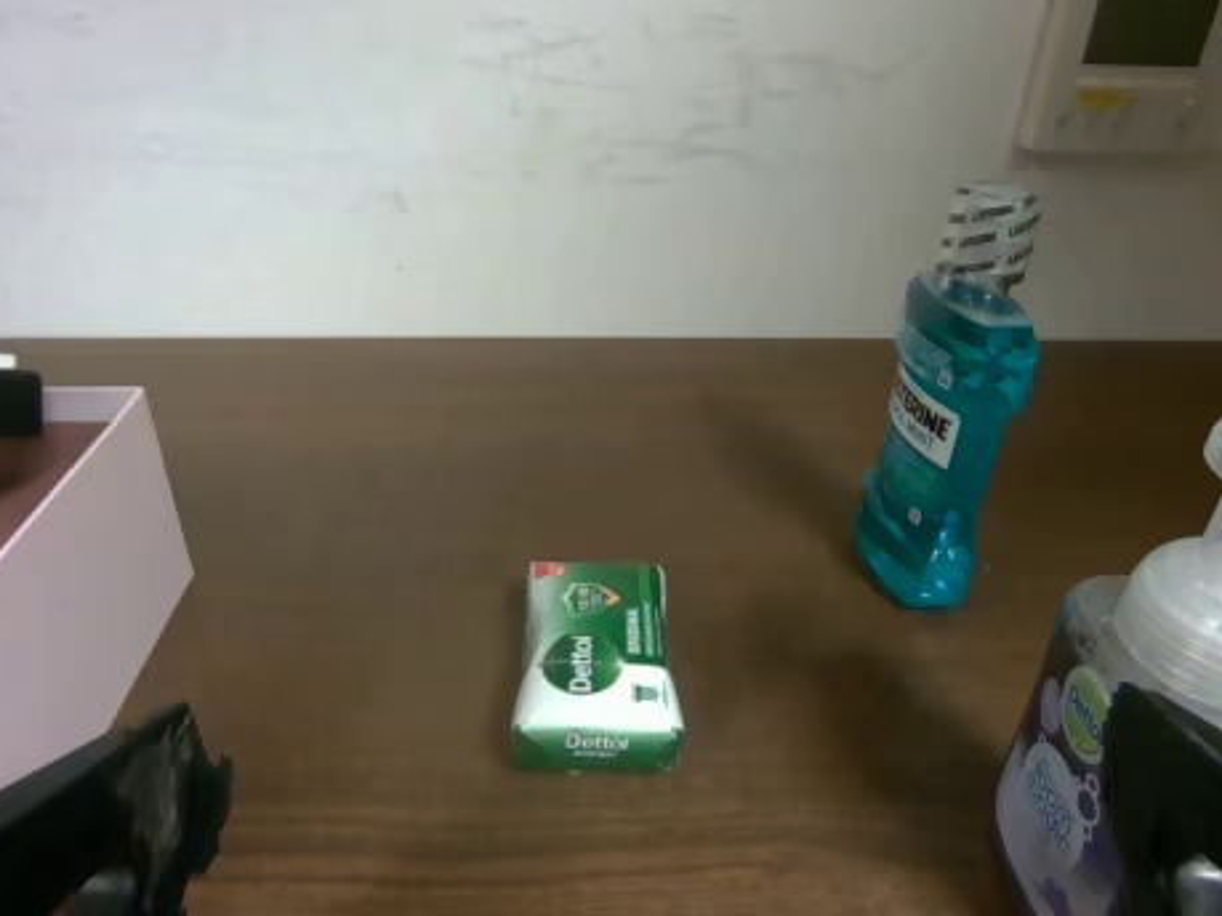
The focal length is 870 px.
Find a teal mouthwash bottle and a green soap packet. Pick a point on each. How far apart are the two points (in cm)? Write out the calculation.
Teal mouthwash bottle: at (967, 339), depth ≈ 32.8 cm
Green soap packet: at (595, 725), depth ≈ 28.4 cm
Difference in the image plane ≈ 19.3 cm
Depth difference = 32.8 - 28.4 = 4.4 cm
Straight-line distance = √(difference in the image plane² + depth difference²) = √(19.3² + 4.4²) = 19.8 cm
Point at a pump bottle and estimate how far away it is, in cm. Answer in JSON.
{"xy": [1218, 632], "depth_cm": 19.2}
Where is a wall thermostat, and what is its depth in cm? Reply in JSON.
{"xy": [1164, 75], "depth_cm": 56.9}
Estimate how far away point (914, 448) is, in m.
0.37
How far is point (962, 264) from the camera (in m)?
0.33
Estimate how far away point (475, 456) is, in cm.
48.0
